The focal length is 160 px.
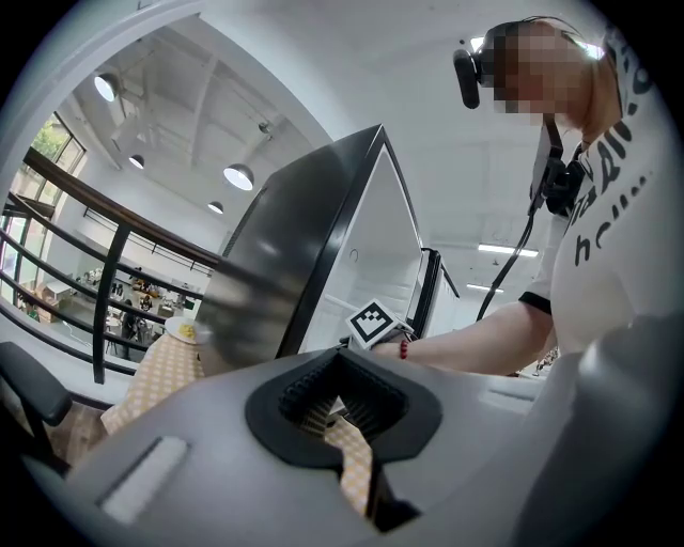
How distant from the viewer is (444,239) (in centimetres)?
382.4

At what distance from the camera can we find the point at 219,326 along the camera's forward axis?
19.9 cm

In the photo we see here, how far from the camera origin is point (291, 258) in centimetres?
15.8

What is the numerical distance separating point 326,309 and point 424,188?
3.324 m

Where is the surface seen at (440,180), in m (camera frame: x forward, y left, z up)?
(2.428, -1.842, 1.692)

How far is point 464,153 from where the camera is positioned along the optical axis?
1800 mm

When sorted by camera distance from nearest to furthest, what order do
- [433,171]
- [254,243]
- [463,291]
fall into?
[254,243] < [433,171] < [463,291]

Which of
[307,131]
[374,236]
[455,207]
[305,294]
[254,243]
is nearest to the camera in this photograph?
[305,294]

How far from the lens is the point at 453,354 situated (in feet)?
0.582

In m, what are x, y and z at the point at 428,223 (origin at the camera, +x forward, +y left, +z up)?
(3.572, -2.154, 1.192)

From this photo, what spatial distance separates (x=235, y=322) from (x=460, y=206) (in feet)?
12.834

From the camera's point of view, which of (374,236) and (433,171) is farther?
(433,171)

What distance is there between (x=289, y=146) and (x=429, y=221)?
3.404 meters

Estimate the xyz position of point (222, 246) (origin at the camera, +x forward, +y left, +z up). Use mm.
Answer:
(3856, 3218, 724)

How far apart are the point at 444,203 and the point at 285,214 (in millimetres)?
3718

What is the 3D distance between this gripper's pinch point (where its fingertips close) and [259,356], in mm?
87

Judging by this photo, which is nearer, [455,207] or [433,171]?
[433,171]

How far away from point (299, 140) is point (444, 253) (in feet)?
15.163

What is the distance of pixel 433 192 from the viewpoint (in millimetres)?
2740

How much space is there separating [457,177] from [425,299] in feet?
10.169

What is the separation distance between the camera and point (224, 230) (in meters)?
3.868

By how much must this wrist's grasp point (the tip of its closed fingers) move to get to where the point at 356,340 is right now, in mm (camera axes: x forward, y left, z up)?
(115, -16, -46)

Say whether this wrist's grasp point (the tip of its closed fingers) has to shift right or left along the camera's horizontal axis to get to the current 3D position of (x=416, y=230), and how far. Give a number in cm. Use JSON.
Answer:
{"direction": "right", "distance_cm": 18.3}

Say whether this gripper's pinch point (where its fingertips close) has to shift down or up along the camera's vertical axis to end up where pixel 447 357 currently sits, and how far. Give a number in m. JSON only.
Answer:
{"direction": "down", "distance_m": 0.061}

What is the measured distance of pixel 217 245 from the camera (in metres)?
3.766

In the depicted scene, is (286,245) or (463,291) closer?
(286,245)

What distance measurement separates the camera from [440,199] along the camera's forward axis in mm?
2806
